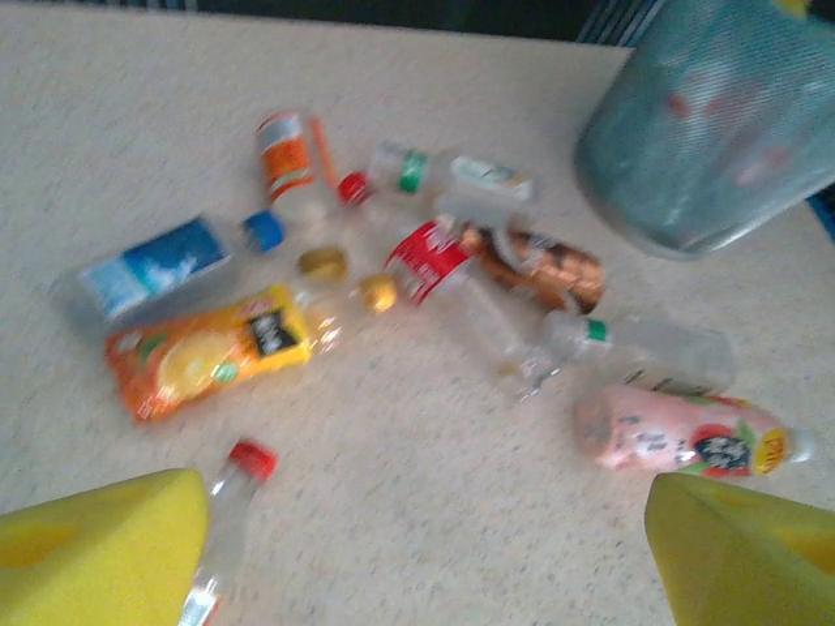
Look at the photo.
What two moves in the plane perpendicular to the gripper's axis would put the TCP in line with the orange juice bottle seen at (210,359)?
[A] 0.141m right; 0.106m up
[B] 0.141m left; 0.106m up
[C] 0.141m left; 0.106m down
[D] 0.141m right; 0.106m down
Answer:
C
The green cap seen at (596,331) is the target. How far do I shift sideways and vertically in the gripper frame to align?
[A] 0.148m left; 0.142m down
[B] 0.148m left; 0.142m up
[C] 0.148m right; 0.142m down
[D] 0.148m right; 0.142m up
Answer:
C
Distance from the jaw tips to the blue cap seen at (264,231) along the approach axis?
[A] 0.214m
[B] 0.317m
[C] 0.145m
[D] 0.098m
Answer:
B
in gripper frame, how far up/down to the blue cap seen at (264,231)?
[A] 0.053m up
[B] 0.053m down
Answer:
B
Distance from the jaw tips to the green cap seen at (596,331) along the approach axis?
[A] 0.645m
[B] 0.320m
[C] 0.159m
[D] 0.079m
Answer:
B
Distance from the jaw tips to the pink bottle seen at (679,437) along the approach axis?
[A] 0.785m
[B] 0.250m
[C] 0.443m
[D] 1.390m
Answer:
B
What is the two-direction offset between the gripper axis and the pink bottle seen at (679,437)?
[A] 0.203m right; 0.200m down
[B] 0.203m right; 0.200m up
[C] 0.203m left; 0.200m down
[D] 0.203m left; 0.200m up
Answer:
A
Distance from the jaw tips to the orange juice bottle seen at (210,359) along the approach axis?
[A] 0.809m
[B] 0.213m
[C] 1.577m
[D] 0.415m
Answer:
B
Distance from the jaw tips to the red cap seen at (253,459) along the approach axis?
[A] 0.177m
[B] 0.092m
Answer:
A
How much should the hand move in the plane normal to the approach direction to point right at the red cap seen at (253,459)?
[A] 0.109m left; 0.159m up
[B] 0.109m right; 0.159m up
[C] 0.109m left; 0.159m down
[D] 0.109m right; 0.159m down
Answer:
C
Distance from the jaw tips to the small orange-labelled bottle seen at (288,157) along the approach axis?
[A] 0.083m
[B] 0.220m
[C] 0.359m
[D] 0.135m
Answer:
C
